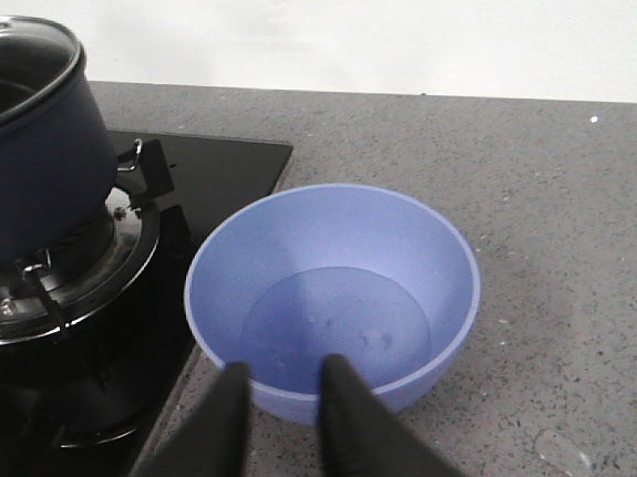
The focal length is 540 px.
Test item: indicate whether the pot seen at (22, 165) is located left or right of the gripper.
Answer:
left
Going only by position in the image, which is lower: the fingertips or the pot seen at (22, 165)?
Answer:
The fingertips are lower in the image.
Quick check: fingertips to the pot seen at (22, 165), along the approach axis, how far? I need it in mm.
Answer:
189 millimeters more.
